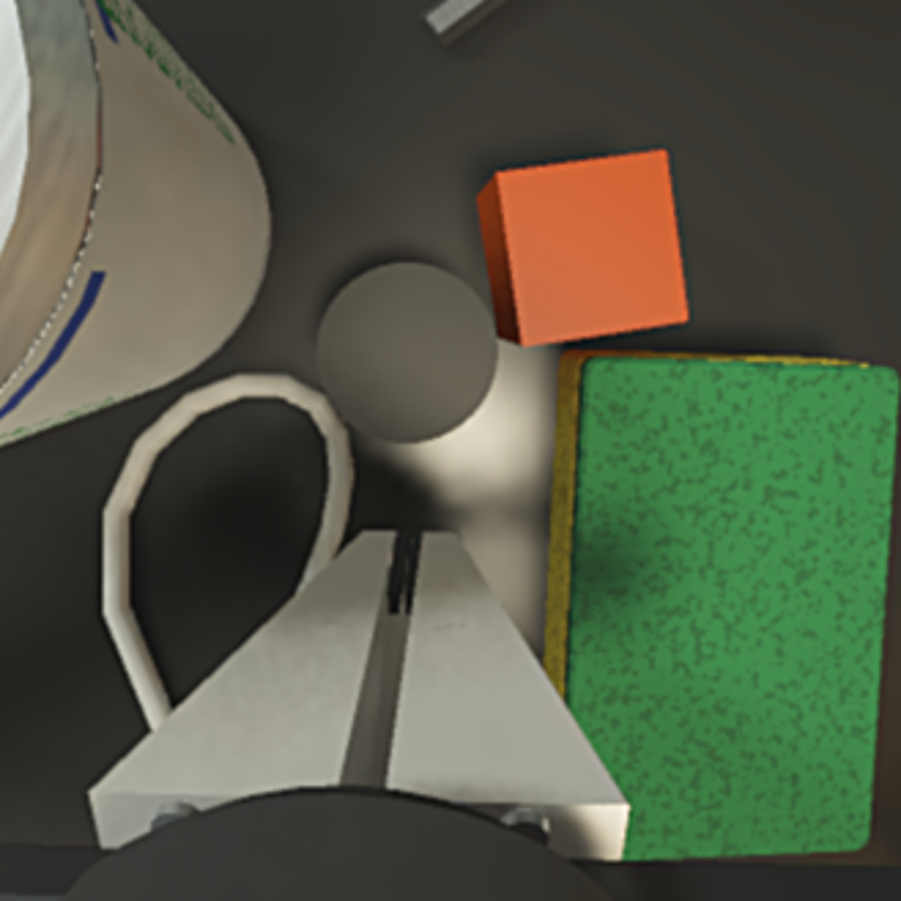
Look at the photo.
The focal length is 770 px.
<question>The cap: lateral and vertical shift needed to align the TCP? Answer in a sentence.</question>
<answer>The planar move that aligns the end effector with the cap is 0.2 cm to the left and 3.0 cm up.</answer>
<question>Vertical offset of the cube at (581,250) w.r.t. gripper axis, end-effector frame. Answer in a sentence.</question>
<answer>In the gripper's frame, the cube at (581,250) sits relative to its pointing line, up or down, at 5.3 cm up.</answer>
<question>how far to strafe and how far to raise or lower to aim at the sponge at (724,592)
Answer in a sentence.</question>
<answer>Before approaching the sponge at (724,592), the arm must first move 6.5 cm to the right and 1.7 cm down.</answer>
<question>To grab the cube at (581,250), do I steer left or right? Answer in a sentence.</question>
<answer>In this image, the cube at (581,250) sits on the gripper's right.</answer>
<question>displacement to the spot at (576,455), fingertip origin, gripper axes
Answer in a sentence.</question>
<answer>The three-part move needed to put the fingertips on the spot at (576,455) is 3.4 cm to the right, 1.0 cm up and 1.5 cm forward.</answer>
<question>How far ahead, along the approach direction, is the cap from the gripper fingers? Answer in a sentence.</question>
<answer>Moving straight along its axis, the tool tip reaches the level of the cap after 2.3 cm.</answer>
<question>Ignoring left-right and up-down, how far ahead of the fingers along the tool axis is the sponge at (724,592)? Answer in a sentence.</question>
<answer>Ignoring sideways offset, the sponge at (724,592) is ahead of the fingertips along the gripper's pointing direction by 0.5 cm.</answer>
